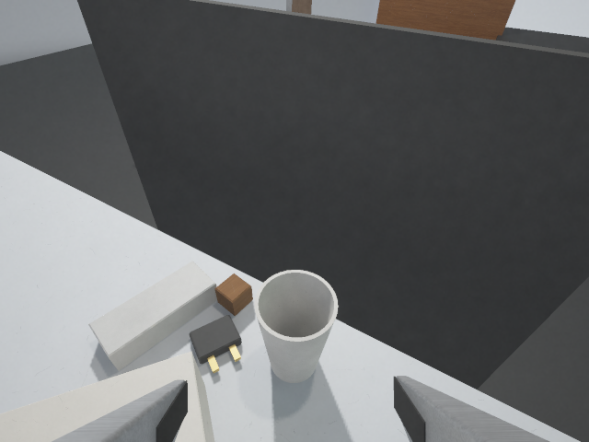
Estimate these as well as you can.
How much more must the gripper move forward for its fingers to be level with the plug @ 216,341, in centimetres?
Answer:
20.5 centimetres.
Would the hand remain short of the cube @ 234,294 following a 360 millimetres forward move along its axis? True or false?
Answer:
False.
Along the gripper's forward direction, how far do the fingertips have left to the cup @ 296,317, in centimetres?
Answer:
19.9 centimetres.
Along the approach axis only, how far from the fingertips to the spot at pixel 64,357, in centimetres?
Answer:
20.5 centimetres.
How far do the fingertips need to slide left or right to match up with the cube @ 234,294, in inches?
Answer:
Left 2.3 inches.
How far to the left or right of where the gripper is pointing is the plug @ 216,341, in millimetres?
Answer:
Left 72 millimetres.
